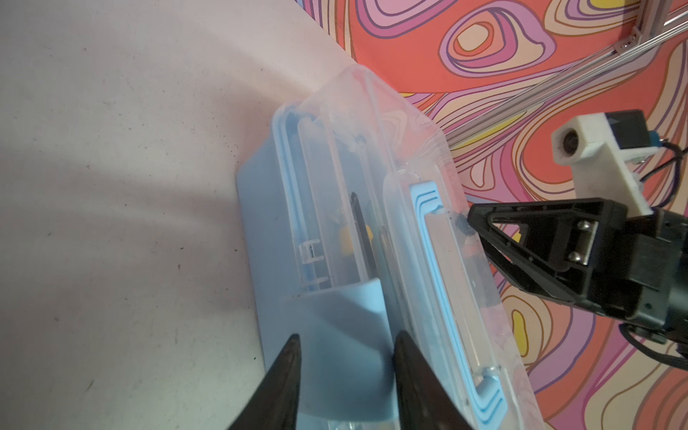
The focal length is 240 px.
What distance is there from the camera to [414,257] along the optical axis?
0.11 m

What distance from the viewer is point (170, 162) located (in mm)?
160

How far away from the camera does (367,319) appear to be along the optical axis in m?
0.09

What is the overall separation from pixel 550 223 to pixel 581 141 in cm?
6.7

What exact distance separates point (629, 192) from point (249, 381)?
0.944ft

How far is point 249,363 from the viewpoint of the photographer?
15.9cm

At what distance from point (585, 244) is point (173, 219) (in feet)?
0.87

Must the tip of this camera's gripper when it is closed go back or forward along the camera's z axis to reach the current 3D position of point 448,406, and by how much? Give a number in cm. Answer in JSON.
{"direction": "back", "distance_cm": 3.6}

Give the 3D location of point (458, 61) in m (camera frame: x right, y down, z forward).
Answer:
(0.250, -0.312, 0.536)

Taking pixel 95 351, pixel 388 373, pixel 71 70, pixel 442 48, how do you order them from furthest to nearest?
pixel 442 48, pixel 71 70, pixel 95 351, pixel 388 373

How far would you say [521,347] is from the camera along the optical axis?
0.57 meters

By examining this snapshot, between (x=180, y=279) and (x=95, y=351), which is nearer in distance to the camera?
(x=95, y=351)

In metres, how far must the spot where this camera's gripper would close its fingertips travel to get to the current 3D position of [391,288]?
0.03

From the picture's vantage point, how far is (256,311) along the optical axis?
0.568 feet

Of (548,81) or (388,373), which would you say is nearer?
(388,373)

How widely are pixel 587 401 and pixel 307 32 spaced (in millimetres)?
826

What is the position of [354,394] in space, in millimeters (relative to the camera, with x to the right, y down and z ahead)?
(3, 62, 87)

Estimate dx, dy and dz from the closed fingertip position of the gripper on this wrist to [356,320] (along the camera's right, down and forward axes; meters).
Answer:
(0.004, -0.013, -0.005)

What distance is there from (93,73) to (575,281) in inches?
12.76

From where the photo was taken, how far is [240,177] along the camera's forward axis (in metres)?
0.18

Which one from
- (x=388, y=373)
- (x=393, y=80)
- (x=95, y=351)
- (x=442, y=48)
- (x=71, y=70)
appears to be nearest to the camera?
(x=388, y=373)

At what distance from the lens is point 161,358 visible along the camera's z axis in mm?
128

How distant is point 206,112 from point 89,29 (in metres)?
0.07

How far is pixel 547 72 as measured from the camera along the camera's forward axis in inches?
23.40

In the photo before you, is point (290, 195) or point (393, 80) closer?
point (290, 195)

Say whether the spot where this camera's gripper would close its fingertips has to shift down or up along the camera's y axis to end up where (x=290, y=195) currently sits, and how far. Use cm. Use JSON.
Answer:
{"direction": "up", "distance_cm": 5.9}

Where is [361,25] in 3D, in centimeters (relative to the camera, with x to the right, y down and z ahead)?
(2.7, -31.5, 43.5)
